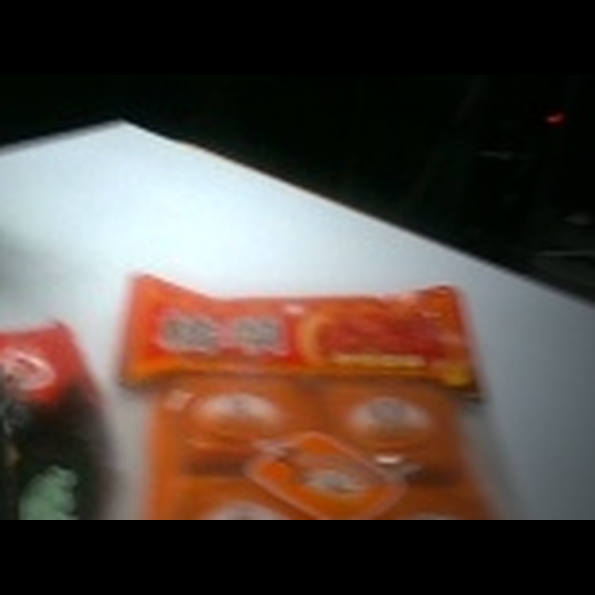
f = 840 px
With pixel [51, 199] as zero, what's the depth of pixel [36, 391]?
-24.0 centimetres
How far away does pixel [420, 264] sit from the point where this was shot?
57.2 centimetres
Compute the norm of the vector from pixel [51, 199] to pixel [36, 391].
27.1 centimetres
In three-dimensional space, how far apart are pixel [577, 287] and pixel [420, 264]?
153.9 centimetres
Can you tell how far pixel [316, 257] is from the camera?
56.3 centimetres
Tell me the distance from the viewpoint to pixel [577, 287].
200.1 centimetres
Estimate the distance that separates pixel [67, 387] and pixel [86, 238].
20.7 centimetres
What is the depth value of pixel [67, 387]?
36.4 centimetres
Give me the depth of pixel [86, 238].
55.2 centimetres
